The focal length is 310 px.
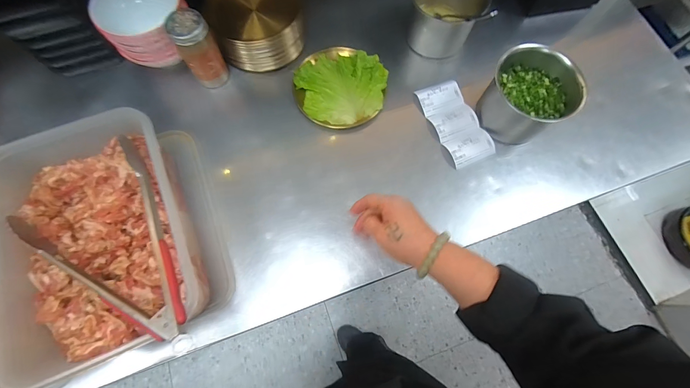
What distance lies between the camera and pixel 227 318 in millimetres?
445

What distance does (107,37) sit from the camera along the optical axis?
48.9 centimetres

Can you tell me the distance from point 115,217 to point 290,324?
903mm

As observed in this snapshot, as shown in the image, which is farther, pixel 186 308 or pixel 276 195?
pixel 276 195

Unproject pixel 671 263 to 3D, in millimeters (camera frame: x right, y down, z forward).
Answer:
(1339, 283, 1289)

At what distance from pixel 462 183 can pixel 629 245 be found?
4.366ft

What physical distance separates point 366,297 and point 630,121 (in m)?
0.949

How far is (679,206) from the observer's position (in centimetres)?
131.4

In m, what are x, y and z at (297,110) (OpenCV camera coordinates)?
(-0.084, -0.147, 0.553)

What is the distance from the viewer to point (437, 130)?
0.544 metres

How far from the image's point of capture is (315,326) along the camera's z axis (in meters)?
1.195

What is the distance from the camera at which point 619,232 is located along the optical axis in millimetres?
1341

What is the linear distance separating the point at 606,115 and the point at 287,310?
2.163 feet

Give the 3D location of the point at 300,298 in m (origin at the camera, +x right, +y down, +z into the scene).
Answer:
(-0.067, 0.156, 0.470)

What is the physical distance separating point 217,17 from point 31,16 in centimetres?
25.7

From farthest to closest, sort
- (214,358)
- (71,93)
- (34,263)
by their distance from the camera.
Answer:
(214,358)
(71,93)
(34,263)

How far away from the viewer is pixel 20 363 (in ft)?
1.155

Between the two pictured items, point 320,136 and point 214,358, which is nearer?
point 320,136

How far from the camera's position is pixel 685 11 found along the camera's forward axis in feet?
4.527

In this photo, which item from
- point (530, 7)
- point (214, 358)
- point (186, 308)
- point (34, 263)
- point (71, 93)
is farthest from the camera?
point (214, 358)

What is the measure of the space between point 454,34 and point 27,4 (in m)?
0.656

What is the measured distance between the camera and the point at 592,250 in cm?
131.0

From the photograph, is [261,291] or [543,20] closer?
[261,291]
